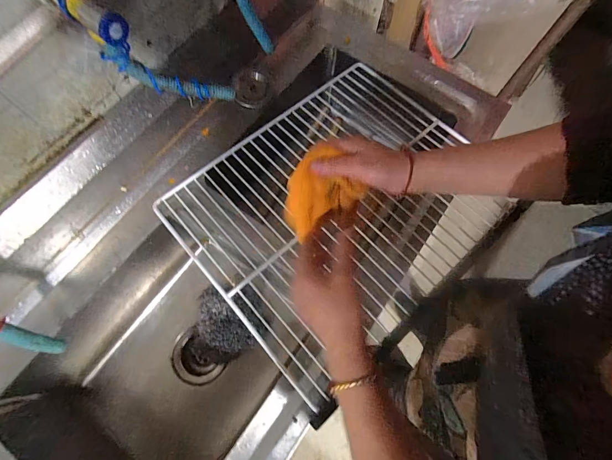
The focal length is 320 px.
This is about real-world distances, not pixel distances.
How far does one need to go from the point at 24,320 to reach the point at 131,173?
0.898 feet

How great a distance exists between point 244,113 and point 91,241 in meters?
0.345

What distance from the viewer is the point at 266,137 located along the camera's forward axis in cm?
60.4

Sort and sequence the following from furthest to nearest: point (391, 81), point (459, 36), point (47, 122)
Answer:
point (459, 36)
point (391, 81)
point (47, 122)

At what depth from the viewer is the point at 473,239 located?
0.523 metres

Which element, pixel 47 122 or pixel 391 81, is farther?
pixel 391 81

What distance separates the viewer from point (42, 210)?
0.465m

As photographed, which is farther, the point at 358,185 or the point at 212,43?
the point at 212,43

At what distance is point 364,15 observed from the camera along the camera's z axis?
0.778 metres

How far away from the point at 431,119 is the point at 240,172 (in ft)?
1.228

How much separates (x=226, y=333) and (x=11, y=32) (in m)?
0.533

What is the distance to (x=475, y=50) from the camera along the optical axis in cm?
100.5

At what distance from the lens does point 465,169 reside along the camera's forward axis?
357mm

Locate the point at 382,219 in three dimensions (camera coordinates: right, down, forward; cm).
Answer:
(12.6, -1.8, 53.6)

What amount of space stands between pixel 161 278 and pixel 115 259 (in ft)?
0.536

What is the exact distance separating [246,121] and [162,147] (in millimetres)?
159

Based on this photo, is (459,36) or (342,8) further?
(459,36)

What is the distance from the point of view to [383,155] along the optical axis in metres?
0.366

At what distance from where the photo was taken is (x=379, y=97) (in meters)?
0.641

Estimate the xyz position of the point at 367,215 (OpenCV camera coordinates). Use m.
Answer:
(0.102, -0.024, 0.537)

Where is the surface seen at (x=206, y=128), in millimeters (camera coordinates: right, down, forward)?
(-184, -187, 597)

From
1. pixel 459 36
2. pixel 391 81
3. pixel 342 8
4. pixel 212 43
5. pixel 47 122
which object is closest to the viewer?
pixel 47 122

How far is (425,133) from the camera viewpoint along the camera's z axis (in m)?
0.599
